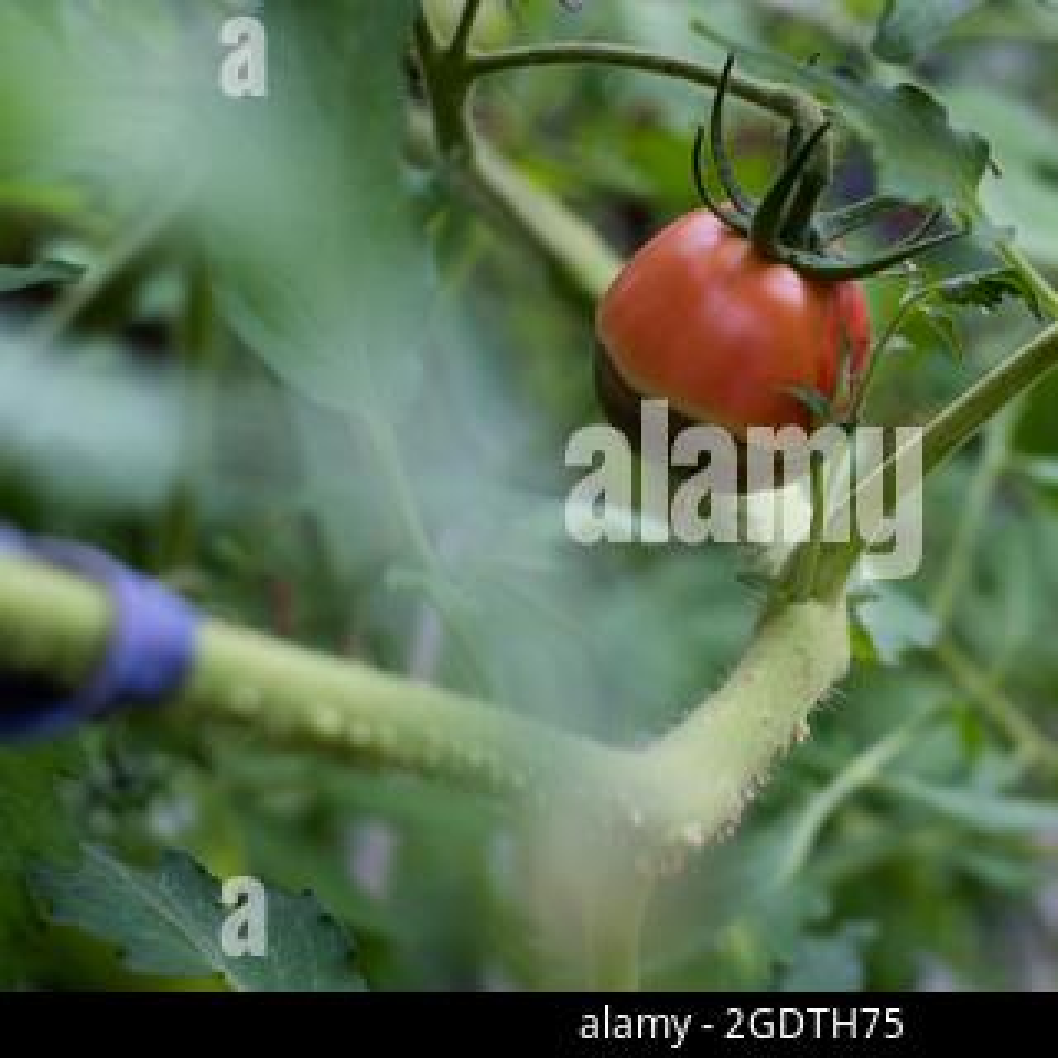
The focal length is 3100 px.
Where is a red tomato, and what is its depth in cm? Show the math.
Pixel: (729, 328)
Endpoints: (603, 299), (864, 362)
Span in pixels = √((864 − 603)² + (362 − 299)²) = 268 px
Physical span ≈ 5.7 cm
Depth = focal length × physical span ÷ span in pixels = 3100 × 5.7 ÷ 268 = 65.9 cm
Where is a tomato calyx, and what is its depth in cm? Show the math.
Pixel: (798, 203)
Endpoints: (692, 147), (917, 256)
Span in pixels = √((917 − 692)² + (256 − 147)²) = 250 px
Physical span ≈ 5.3 cm
Depth = focal length × physical span ÷ span in pixels = 3100 × 5.3 ÷ 250 = 65.7 cm
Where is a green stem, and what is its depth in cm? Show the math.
Pixel: (646, 64)
Endpoints: (471, 57), (814, 100)
Span in pixels = √((814 − 471)² + (100 − 57)²) = 346 px
Physical span ≈ 7.3 cm
Depth = focal length × physical span ÷ span in pixels = 3100 × 7.3 ÷ 346 = 65.4 cm
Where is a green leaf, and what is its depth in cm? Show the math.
Pixel: (196, 924)
Endpoints: (34, 881), (355, 970)
Span in pixels = √((355 − 34)² + (970 − 881)²) = 333 px
Physical span ≈ 7.2 cm
Depth = focal length × physical span ÷ span in pixels = 3100 × 7.2 ÷ 333 = 67.0 cm
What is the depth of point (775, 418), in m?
0.660
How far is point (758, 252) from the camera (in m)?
0.660
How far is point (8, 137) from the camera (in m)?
0.717
